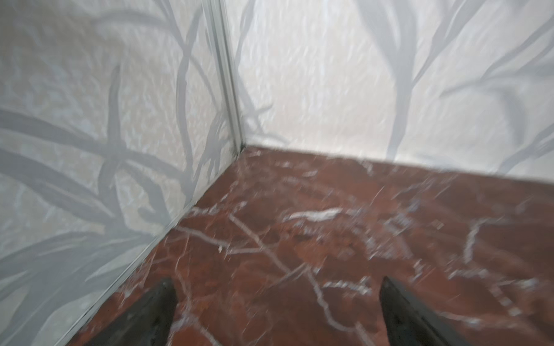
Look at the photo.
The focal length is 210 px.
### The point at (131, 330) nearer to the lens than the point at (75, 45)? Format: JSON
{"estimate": true}

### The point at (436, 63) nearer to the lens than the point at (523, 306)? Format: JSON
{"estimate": false}

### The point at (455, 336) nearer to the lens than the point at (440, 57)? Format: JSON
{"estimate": true}

